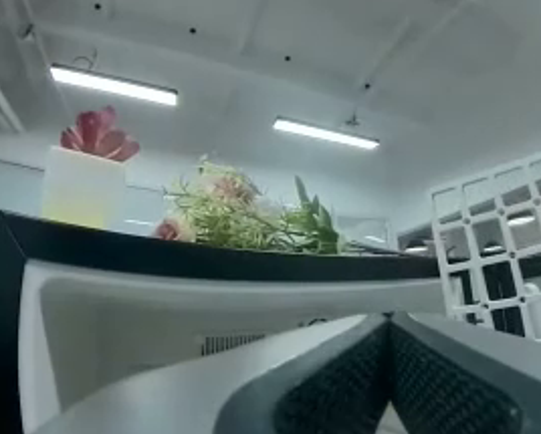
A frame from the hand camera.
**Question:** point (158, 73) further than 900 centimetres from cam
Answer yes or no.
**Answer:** No.

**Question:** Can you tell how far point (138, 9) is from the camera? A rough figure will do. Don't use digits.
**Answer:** Two hundred ninety-eight centimetres.

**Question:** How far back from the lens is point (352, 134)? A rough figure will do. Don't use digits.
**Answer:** Three hundred forty-two centimetres.

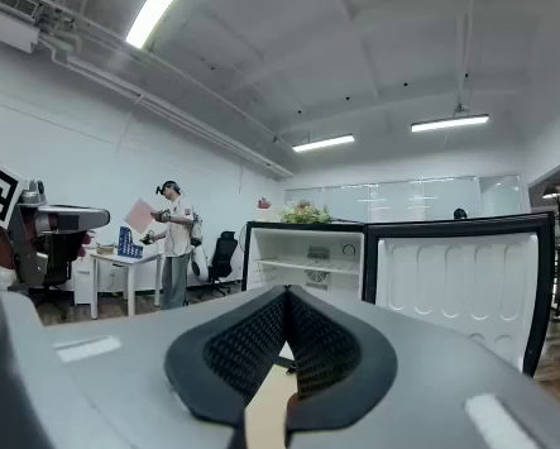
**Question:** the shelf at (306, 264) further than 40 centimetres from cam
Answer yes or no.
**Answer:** Yes.

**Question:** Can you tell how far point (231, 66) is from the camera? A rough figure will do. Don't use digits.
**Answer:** Two hundred fifty-eight centimetres.

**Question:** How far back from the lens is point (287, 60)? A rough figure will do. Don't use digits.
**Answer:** Two hundred forty-two centimetres.

